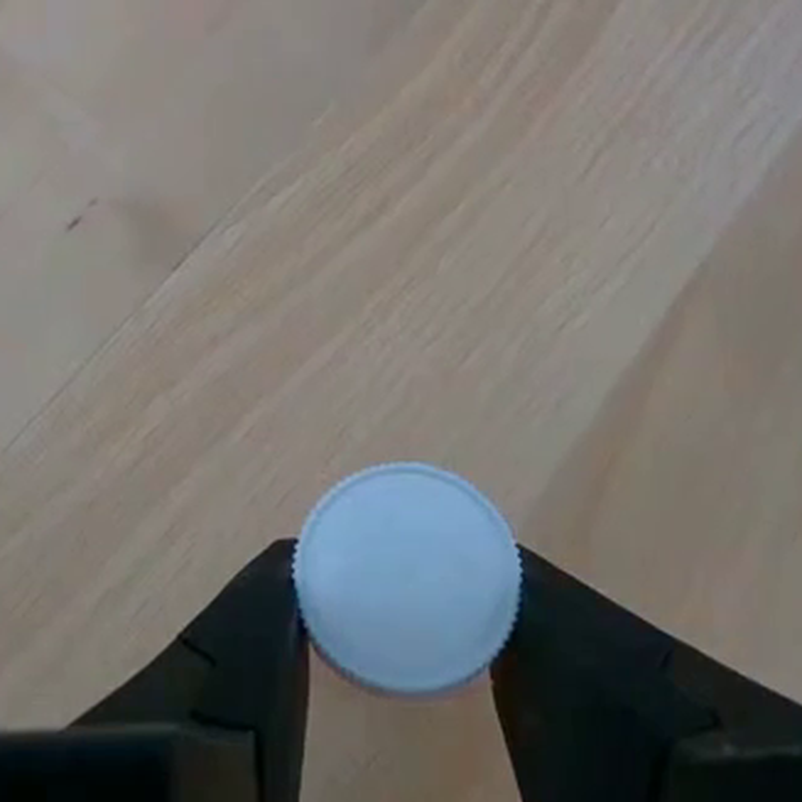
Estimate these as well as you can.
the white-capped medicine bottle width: 2.6 cm
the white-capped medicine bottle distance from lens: 9.0 cm
